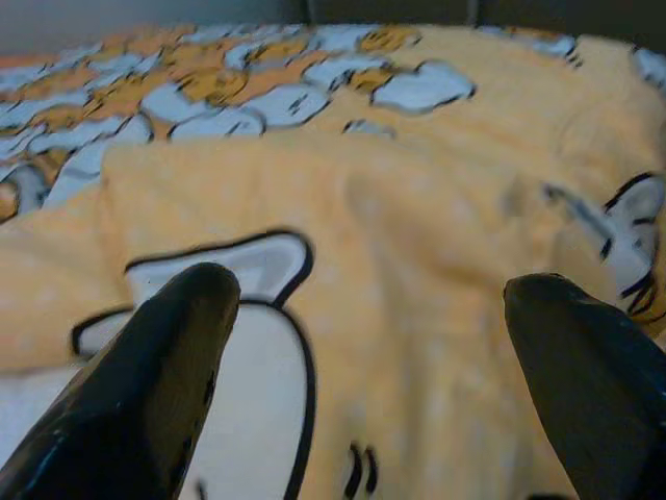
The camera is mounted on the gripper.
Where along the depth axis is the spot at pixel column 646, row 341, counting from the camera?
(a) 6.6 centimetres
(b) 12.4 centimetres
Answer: a
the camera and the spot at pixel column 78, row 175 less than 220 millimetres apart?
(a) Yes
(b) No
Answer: b
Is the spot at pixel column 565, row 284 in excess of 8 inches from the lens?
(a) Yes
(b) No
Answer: b
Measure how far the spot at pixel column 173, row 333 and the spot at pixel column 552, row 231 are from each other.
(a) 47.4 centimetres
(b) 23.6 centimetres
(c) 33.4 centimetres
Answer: b
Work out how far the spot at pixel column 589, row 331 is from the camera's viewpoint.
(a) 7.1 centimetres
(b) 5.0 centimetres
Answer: a
